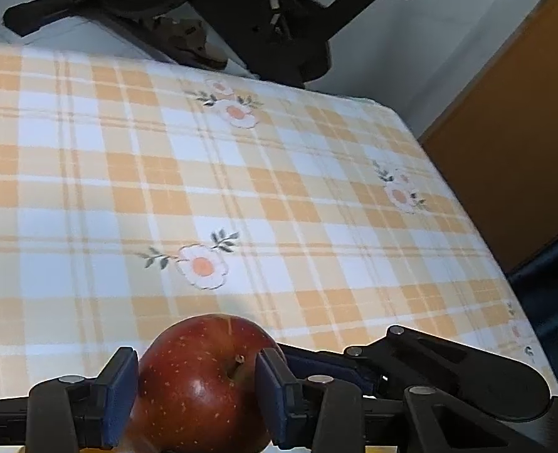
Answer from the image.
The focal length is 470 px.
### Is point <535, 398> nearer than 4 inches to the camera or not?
No

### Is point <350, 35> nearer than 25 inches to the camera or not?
No

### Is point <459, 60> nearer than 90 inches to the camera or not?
Yes

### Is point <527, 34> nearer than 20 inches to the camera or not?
No

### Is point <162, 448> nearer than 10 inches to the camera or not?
Yes

